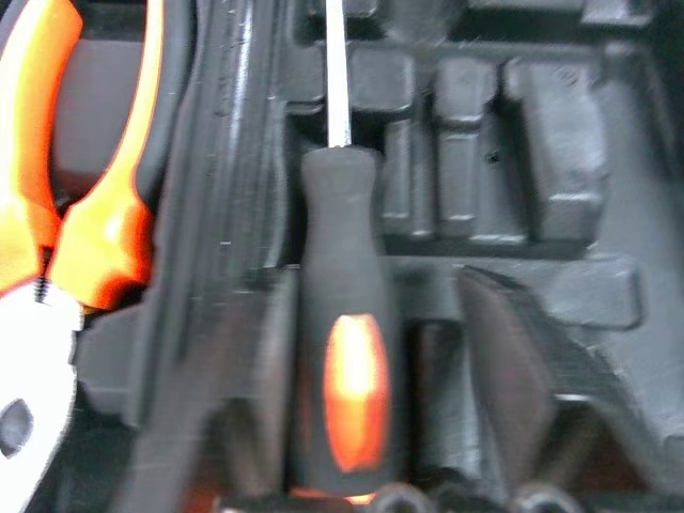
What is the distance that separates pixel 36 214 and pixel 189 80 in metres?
0.048

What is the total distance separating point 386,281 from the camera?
98 mm

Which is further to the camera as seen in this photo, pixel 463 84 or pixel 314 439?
pixel 463 84

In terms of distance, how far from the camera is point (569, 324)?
0.354 feet

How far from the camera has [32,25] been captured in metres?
0.108

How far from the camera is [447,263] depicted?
4.33 inches

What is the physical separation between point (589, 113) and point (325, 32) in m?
0.074

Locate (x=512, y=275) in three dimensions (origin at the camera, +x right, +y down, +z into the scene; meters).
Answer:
(0.045, 0.005, 0.111)

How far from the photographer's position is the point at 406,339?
102 millimetres

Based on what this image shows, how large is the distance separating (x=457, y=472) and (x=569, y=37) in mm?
127

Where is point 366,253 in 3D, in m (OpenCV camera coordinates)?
(0.006, -0.001, 0.097)

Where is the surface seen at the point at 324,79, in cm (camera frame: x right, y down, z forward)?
(-0.5, -4.6, 11.0)

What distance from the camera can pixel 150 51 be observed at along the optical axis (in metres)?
0.106

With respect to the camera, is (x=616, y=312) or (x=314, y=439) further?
(x=616, y=312)

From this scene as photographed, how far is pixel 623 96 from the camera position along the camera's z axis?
0.125m

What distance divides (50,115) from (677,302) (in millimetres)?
172

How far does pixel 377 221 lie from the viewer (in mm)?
102

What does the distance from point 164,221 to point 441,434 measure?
76mm

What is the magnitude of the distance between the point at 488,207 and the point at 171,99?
0.273ft

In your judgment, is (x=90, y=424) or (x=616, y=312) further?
(x=616, y=312)

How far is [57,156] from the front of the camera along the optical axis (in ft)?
0.353
